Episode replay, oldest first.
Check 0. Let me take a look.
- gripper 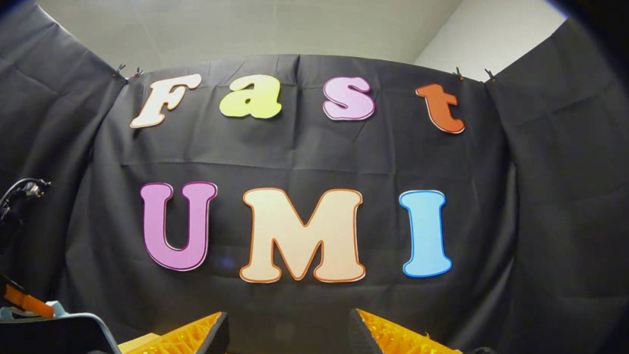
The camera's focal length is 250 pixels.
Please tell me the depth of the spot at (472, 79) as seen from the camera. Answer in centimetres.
Estimated at 100.8cm.
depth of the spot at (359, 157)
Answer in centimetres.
82.6cm from the camera.
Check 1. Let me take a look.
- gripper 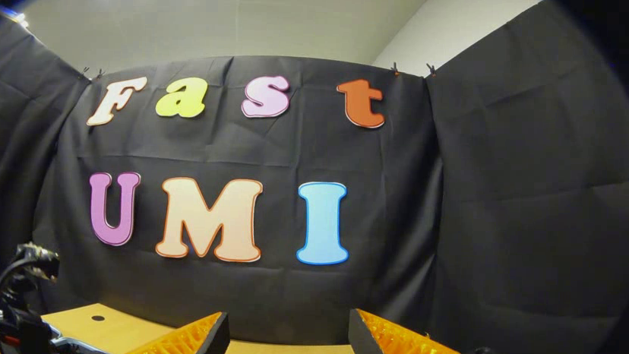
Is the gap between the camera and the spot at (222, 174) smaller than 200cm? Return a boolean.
True
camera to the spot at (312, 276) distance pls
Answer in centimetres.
Its depth is about 76.2cm.
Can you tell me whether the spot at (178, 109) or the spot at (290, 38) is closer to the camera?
The spot at (178, 109) sits closer.
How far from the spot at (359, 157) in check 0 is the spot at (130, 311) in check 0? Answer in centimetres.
About 104.4cm, straight-line.
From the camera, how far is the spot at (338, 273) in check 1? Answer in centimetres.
About 77.6cm.
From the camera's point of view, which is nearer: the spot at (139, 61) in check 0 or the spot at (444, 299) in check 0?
The closer one is the spot at (444, 299) in check 0.
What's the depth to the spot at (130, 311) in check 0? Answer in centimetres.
Close to 55.1cm.
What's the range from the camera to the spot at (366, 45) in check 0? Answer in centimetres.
I'd say 212.5cm.
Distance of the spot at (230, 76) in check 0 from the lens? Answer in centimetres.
Roughly 95.3cm.
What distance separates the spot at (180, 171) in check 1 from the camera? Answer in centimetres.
That's 80.4cm.
